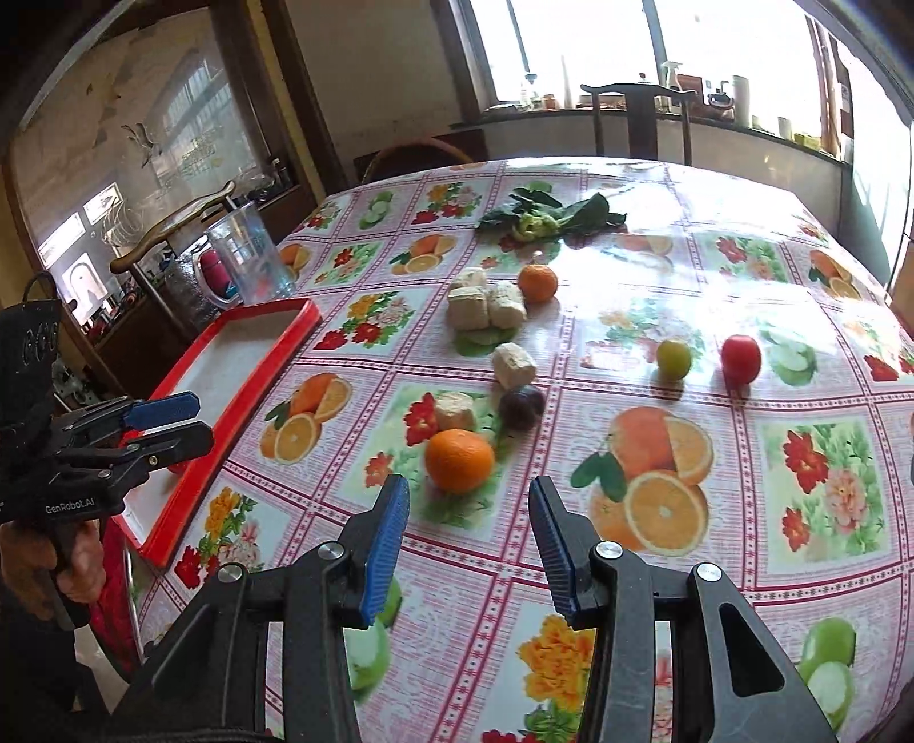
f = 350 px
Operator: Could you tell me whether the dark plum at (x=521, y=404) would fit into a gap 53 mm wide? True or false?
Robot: true
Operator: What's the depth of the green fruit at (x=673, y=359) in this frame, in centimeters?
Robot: roughly 19.5 cm
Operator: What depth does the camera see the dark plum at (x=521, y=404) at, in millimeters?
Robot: roughly 193 mm
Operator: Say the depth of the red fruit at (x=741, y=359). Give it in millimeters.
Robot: roughly 173 mm
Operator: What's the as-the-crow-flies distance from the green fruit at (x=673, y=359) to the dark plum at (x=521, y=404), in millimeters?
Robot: roughly 104 mm
